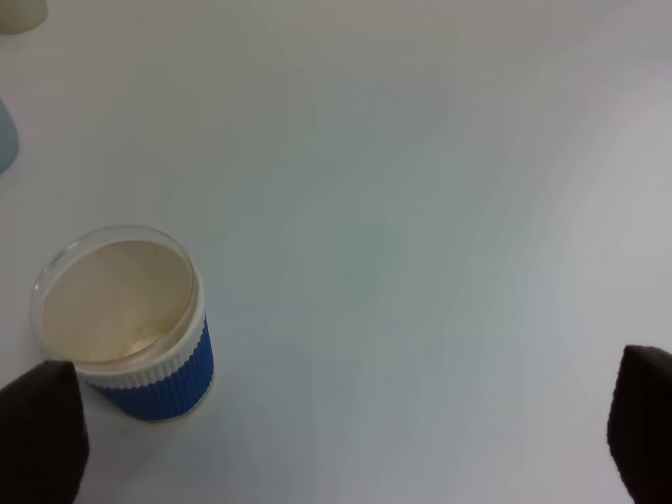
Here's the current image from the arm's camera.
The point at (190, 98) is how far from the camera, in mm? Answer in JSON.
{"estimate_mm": 515}
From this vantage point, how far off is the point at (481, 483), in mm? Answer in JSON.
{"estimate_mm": 330}
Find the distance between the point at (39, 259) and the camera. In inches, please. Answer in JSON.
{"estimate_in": 16.4}
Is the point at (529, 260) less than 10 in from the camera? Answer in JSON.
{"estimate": false}
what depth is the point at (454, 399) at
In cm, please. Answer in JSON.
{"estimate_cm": 35.8}
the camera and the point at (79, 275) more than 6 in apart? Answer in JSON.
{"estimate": true}
